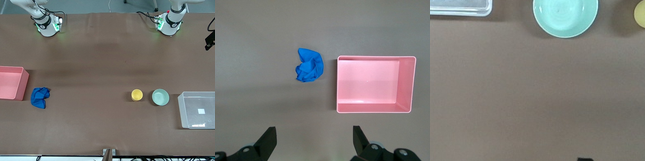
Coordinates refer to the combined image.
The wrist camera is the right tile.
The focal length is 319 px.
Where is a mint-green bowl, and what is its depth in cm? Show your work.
Pixel: (566, 5)
Edges: (532, 5), (598, 5)
Span in the image = 598 - 532 = 66 px
Real span ≈ 12.4 cm
Distance = focal length · real span / span in the image = 319 · 12.4 / 66 = 59.9 cm
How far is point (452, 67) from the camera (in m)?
0.655
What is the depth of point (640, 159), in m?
0.665
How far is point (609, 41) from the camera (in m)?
0.638
